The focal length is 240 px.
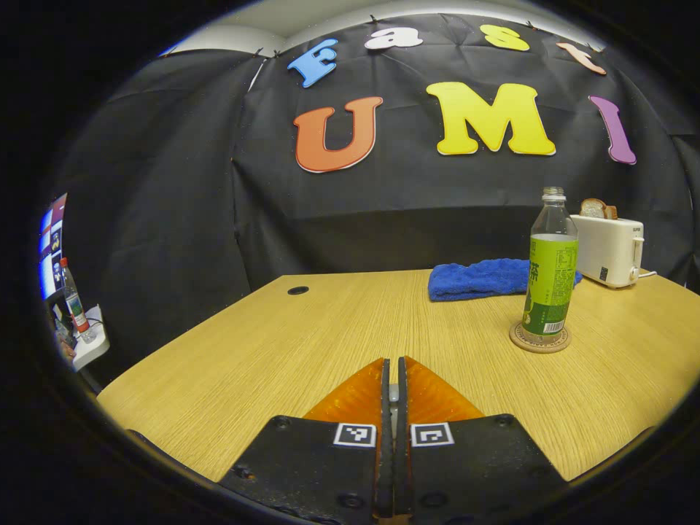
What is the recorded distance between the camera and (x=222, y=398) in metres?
0.18

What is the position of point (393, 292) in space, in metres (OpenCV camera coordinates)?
(0.085, 0.067, 0.453)

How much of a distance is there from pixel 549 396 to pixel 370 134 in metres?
0.73

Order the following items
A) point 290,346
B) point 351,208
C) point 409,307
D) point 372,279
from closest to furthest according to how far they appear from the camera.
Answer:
1. point 290,346
2. point 409,307
3. point 372,279
4. point 351,208

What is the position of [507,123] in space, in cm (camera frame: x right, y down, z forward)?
(39.6, -43.5, 40.9)

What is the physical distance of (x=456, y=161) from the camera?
495 millimetres

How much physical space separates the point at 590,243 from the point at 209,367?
73.1 cm

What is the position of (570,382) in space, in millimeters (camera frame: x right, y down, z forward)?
(197, 130, 113)

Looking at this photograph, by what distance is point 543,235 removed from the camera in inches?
6.68

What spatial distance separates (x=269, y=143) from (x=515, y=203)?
80.6 centimetres

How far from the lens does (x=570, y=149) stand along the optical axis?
0.34 m

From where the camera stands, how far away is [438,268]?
18.45 inches

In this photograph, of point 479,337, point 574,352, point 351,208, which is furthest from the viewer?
point 351,208

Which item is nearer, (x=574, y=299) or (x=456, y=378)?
(x=456, y=378)

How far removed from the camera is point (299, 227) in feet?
2.24

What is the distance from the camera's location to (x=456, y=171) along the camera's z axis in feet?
1.64

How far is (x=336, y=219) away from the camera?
63.3cm

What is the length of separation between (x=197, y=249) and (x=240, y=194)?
0.26 meters

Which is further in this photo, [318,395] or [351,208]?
[351,208]

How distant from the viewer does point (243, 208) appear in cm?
74.0

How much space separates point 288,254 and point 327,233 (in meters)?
0.16

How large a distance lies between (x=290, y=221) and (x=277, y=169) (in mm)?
212

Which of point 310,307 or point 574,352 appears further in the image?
point 310,307
